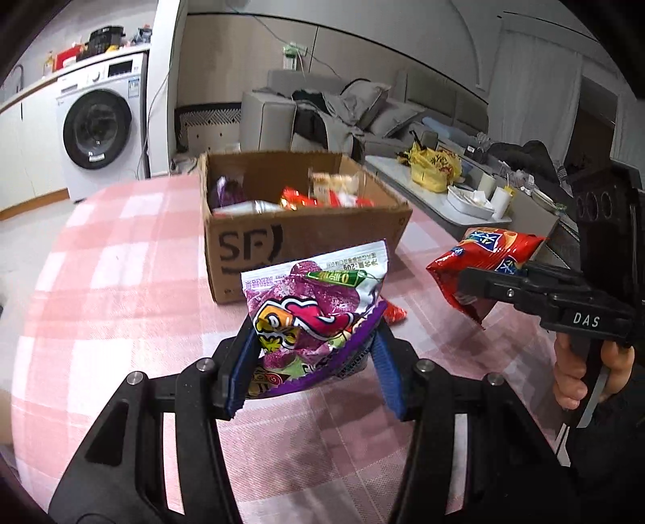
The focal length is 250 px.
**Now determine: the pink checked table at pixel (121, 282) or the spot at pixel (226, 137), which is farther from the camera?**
spot at pixel (226, 137)

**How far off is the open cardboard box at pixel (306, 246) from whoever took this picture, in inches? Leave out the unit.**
10.1

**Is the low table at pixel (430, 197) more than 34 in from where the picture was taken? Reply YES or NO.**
YES

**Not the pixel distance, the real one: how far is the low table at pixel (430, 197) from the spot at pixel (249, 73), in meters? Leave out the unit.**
2.274

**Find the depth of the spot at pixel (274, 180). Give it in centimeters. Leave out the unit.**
37.4

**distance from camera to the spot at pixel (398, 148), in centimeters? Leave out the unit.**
218.9

